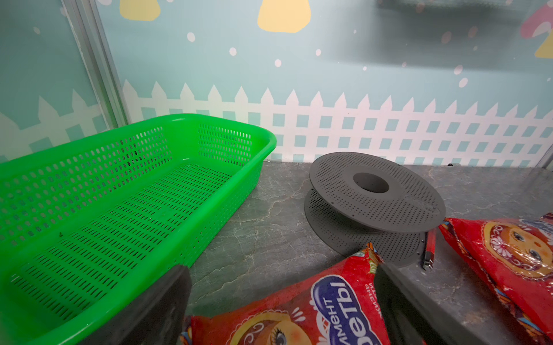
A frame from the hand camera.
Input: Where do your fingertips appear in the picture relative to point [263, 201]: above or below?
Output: below
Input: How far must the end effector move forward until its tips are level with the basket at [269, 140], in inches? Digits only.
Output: 10.7
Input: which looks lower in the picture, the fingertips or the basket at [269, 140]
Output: the fingertips
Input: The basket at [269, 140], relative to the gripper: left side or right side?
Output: left
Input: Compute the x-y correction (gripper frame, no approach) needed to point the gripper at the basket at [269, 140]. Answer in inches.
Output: 0.6 to the left; 1.2 down
